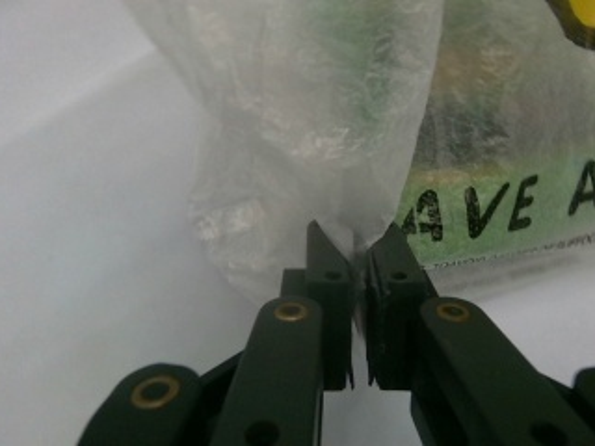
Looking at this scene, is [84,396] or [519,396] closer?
[519,396]

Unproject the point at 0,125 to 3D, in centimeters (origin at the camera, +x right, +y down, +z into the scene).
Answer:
(-12.6, -4.2, 17.5)

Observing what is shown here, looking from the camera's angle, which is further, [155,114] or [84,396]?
[155,114]

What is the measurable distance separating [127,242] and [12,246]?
4.1 cm

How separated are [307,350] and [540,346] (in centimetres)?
11.1

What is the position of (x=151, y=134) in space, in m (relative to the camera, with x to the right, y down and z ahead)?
(-0.062, -0.038, 0.174)

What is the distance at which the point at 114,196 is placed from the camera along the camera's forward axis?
159 mm

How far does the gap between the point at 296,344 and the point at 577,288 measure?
12.2 cm

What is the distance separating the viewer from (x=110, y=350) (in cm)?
13.2

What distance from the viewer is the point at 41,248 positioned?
0.149 meters

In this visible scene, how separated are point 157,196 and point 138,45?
0.089 metres

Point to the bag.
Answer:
(326, 119)

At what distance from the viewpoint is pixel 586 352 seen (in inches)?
5.29

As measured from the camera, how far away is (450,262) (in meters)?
0.131

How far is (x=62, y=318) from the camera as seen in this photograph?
0.137 meters

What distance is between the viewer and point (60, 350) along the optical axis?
0.132m

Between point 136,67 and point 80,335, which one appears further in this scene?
point 136,67

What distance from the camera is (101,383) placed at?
128 millimetres
